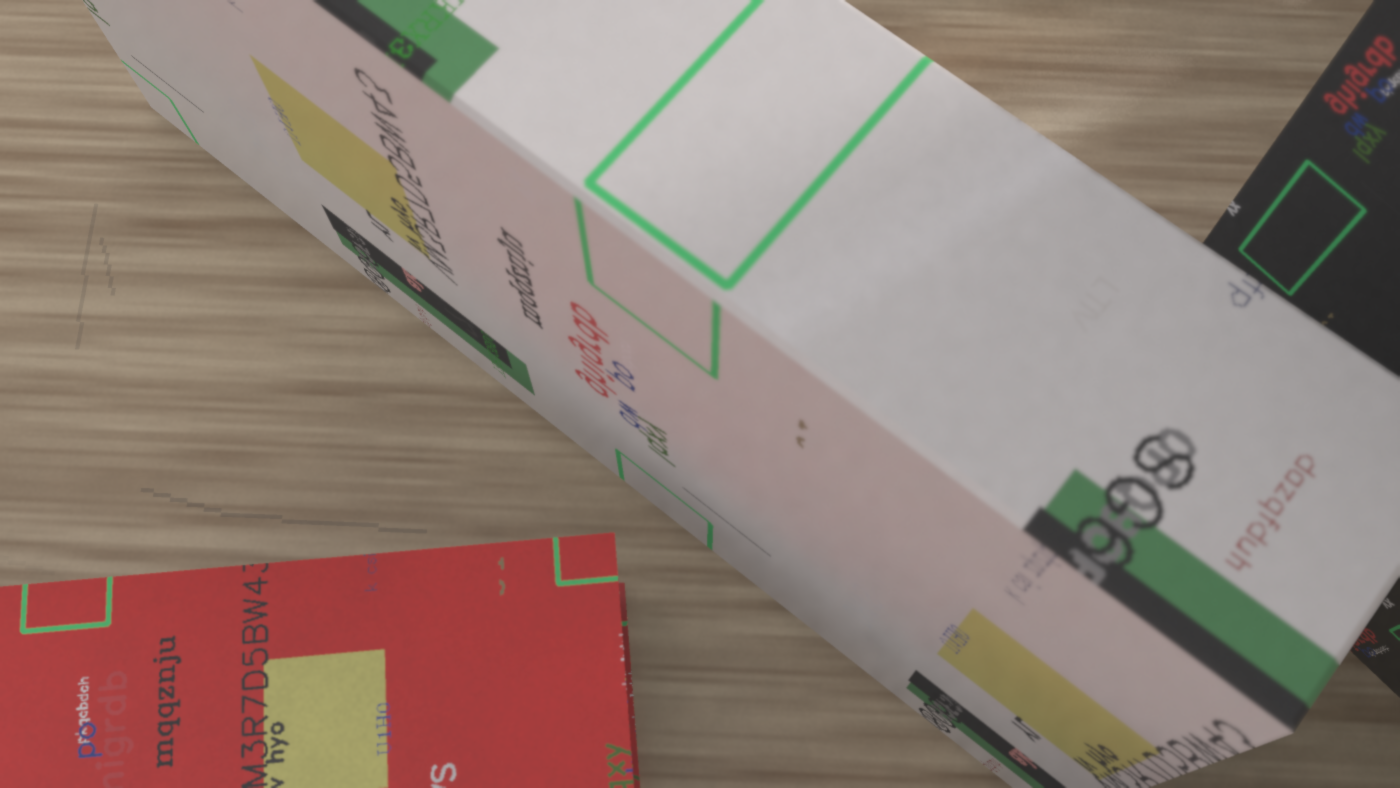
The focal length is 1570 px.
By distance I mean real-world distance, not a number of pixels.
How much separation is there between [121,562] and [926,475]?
0.15m

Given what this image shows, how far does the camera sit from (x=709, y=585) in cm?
24.6

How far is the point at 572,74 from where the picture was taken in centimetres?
16.2

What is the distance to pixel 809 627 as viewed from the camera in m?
0.24

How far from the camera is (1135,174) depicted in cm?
27.1

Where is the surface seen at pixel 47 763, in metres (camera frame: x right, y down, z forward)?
(-0.086, 0.049, 0.206)

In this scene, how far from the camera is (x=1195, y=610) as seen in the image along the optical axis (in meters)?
0.14

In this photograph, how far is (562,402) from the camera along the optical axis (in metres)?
0.24

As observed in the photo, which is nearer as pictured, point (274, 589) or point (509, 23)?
point (509, 23)

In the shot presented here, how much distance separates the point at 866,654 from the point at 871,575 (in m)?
0.04

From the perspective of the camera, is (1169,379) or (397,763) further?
(397,763)

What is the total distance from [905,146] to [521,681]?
0.09m

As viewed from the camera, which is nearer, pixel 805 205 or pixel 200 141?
pixel 805 205

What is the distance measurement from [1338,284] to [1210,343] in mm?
39

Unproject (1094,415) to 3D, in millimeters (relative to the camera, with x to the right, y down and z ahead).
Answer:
(38, 2, 150)

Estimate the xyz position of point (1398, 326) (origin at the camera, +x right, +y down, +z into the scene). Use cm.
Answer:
(8.0, -0.8, 17.9)

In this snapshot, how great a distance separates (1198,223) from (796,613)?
9.8 centimetres

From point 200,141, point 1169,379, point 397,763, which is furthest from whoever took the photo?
point 200,141

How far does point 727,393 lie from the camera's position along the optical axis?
0.577 feet

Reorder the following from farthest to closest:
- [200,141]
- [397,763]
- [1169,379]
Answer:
[200,141] → [397,763] → [1169,379]

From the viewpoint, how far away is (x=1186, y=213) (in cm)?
26.9

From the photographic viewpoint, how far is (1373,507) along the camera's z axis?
5.78 inches

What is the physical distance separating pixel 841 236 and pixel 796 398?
0.02 metres
